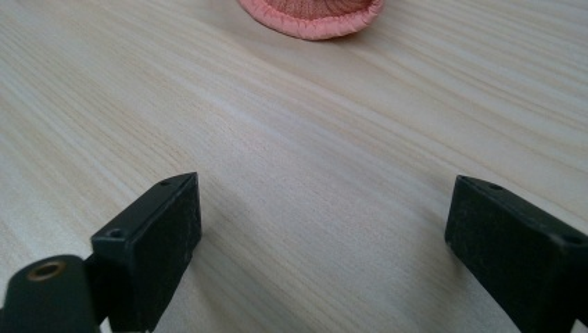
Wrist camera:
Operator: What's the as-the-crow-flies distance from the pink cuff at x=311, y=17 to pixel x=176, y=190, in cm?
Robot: 11.2 cm
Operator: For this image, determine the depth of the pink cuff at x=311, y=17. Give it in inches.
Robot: 5.7 in
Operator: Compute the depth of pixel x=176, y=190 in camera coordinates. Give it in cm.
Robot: 7.4 cm
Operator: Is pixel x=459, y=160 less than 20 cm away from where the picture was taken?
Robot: Yes
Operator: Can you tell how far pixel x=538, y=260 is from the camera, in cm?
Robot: 6.1 cm
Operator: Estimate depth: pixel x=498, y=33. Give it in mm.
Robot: 152 mm
